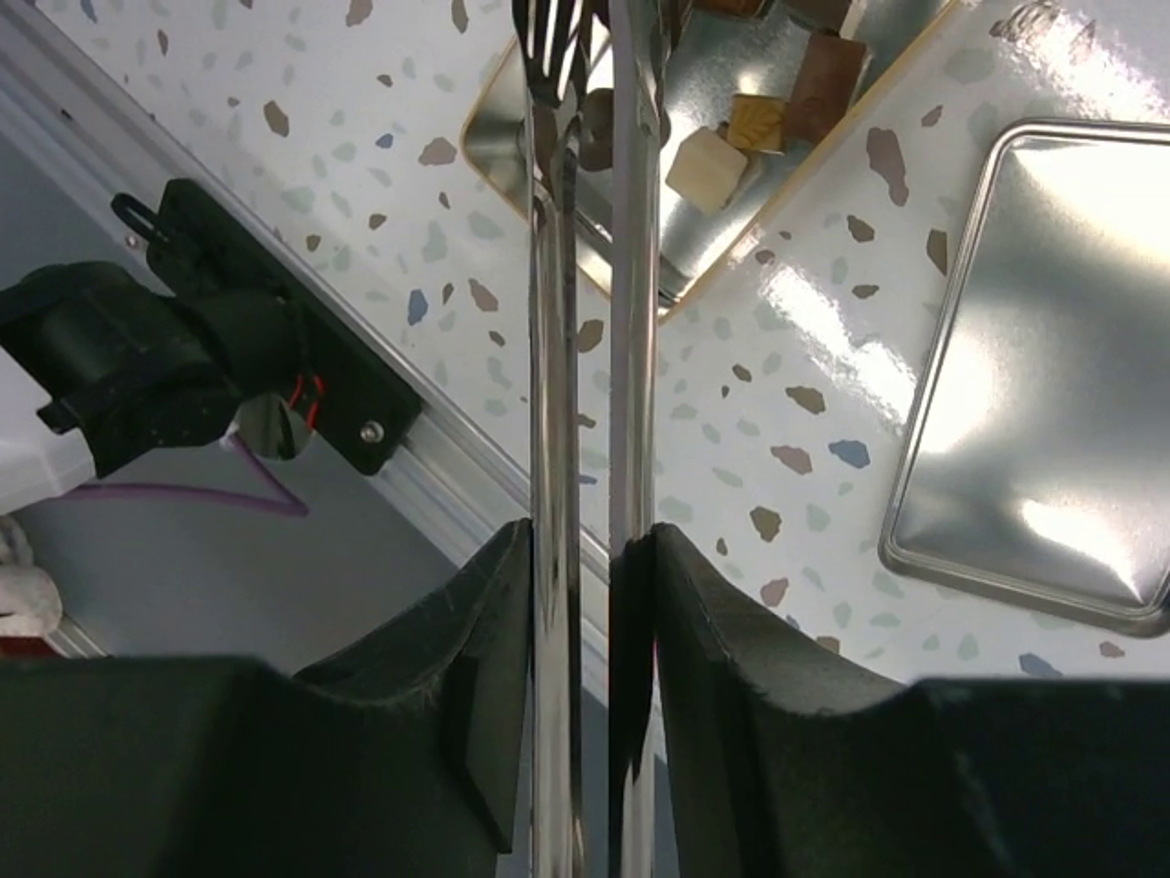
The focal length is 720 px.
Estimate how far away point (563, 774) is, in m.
0.13
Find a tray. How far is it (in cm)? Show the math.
Location: (1030, 502)
Edges: (1025, 123), (1025, 604)
Size in the image = 604 − 123 = 481 px
Actual size ≈ 20.0 cm
Depth = focal length × actual size ÷ size in the image = 720 × 20.0 ÷ 481 = 29.9 cm
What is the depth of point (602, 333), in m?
0.35
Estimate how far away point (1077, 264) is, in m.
0.27
